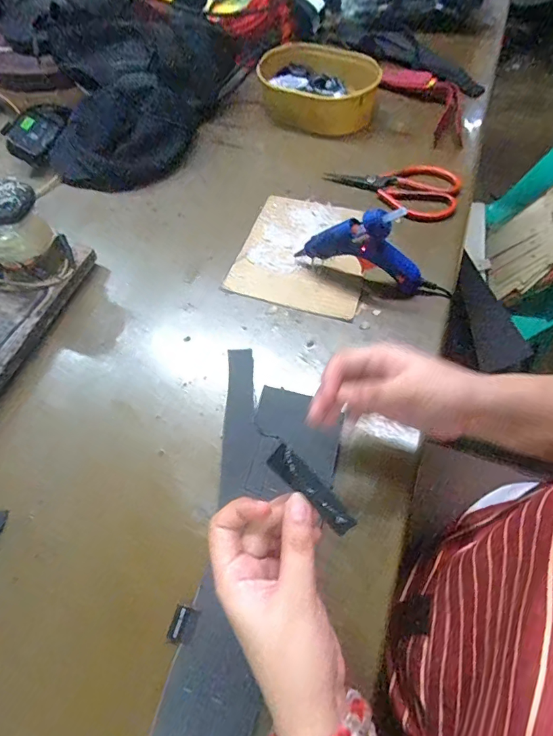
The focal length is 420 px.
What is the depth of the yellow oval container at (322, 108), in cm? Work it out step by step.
Endpoints: (256, 73), (382, 73)
Real size ≈ 19.1 cm
Size in the image = 382 - 256 = 126 px
Distance = focal length × real size / size in the image = 420 × 19.1 / 126 = 63.7 cm
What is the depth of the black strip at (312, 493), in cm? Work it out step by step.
Endpoints: (273, 452), (351, 528)
Real size ≈ 6.5 cm
Size in the image = √((351 - 273)² + (528 - 452)²) = 109 px
Distance = focal length × real size / size in the image = 420 × 6.5 / 109 = 25.0 cm
